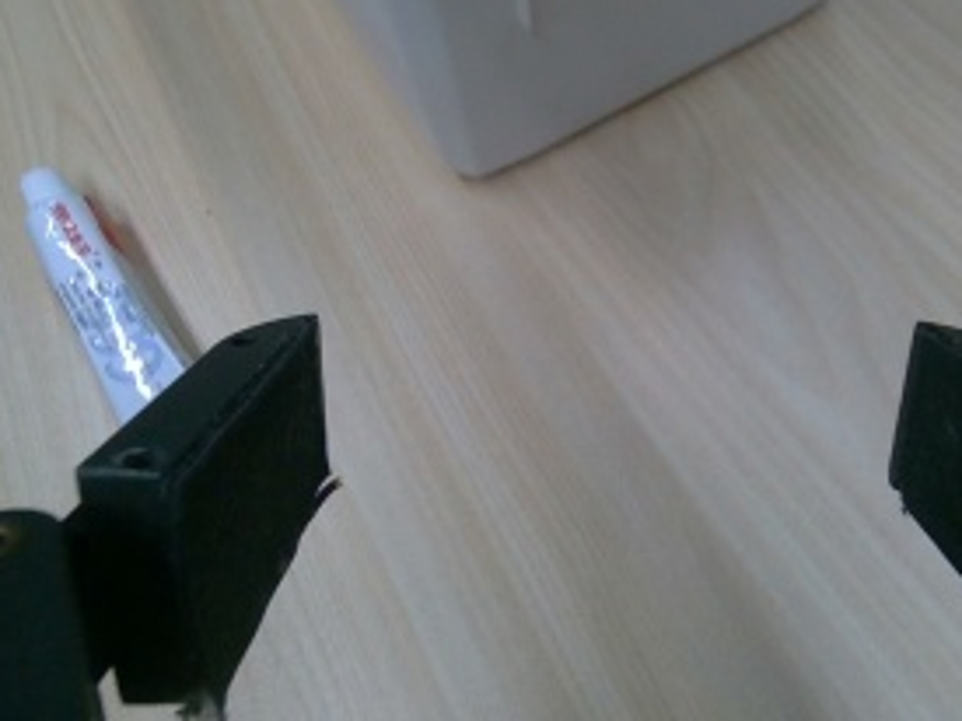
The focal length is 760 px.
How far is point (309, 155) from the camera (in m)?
0.26
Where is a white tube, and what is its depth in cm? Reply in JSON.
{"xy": [131, 344], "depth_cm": 21.9}
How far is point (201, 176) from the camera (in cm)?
26.1
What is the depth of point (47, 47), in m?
0.29
